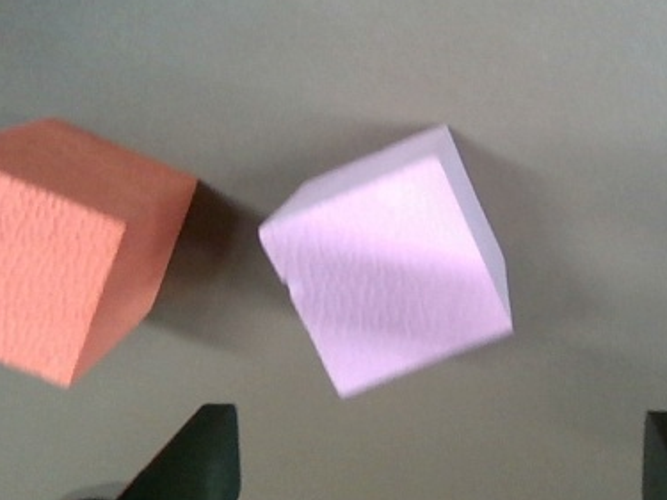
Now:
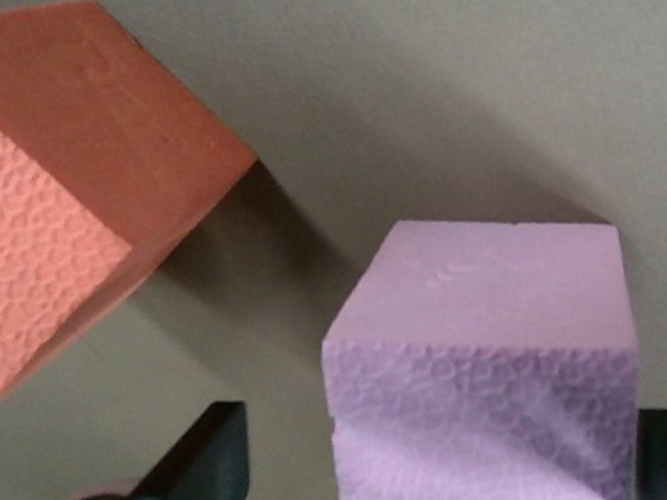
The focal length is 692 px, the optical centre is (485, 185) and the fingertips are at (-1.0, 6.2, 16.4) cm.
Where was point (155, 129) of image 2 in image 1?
[120, 171]
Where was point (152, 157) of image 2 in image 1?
[123, 184]
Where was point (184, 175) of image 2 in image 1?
[148, 191]
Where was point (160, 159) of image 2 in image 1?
[129, 184]
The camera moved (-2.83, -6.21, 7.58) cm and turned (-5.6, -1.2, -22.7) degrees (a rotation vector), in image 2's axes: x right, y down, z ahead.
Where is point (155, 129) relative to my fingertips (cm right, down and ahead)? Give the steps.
In image 1: (120, 171)
Lens distortion: small
Without the rotation = (120, 171) rotated by (5.6, 1.2, 22.7) degrees = (179, -33)
Shift in y = -33 − 129 = -162 px
Pixels from centre = -33 − 185 = -218 px
Depth = (focal length × move down − pixels from centre × move ahead) / shift = (692 × (-6.21) − (-218) × 7.58) / (-162) = (-4297.32 − (-1652.44)) / (-162) = -2644.88 / (-162) = 16.3 cm
Right of the camera = (x − centre x) × depth / focal length = (155 − 485) × 16.3 / 692 = -7.8 cm
Down from the camera = (y − centre y) × depth / focal length = (129 − 185) × 16.3 / 692 = -1.3 cm
Offset = (right, down, depth) − fingertips = (-7.8, -1.3, 16.3) − (-1.0, 6.2, 16.4) = (-6.8, -7.5, -0.1) cm
Between the fingers? no
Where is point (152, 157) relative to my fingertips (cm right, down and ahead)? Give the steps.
In image 1: (123, 184)
Lens distortion: small
Without the rotation = (123, 184) rotated by (5.6, 1.2, 22.7) degrees = (177, -20)
Shift in y = -20 − 157 = -177 px
Pixels from centre = -20 − 185 = -205 px
Depth = (focal length × move down − pixels from centre × move ahead) / shift = (692 × (-6.21) − (-205) × 7.58) / (-177) = (-4297.32 − (-1553.9)) / (-177) = -2743.42 / (-177) = 15.5 cm
Right of the camera = (x − centre x) × depth / focal length = (152 − 485) × 15.5 / 692 = -7.5 cm
Down from the camera = (y − centre y) × depth / focal length = (157 − 185) × 15.5 / 692 = -0.6 cm
Offset = (right, down, depth) − fingertips = (-7.5, -0.6, 15.5) − (-1.0, 6.2, 16.4) = (-6.5, -6.8, -0.9) cm
Between the fingers? no
